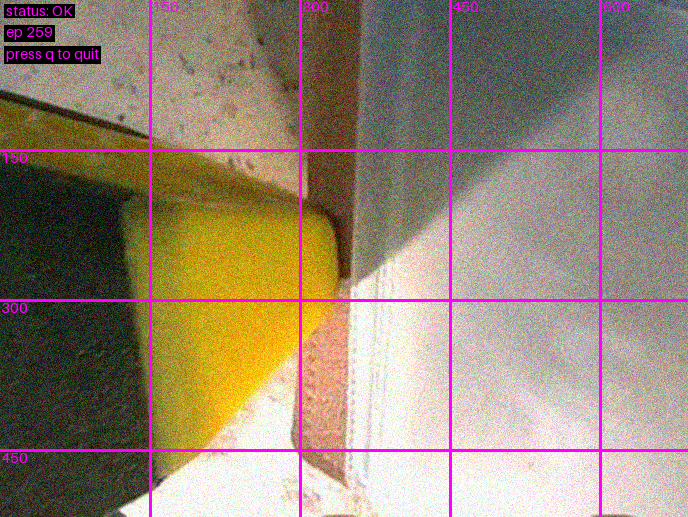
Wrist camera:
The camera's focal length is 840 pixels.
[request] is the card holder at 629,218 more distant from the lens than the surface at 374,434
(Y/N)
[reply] N
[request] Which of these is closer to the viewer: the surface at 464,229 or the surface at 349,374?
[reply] the surface at 464,229
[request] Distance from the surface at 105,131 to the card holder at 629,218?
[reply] 8.0 cm
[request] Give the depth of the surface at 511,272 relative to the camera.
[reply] 10.4 cm
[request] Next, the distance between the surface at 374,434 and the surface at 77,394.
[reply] 5.5 cm
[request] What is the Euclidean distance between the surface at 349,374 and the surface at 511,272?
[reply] 4.5 cm
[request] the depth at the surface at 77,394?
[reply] 9.8 cm
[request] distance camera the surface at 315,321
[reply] 12.4 cm
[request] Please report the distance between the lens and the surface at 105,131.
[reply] 13.1 cm
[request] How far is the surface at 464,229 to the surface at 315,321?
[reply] 2.9 cm
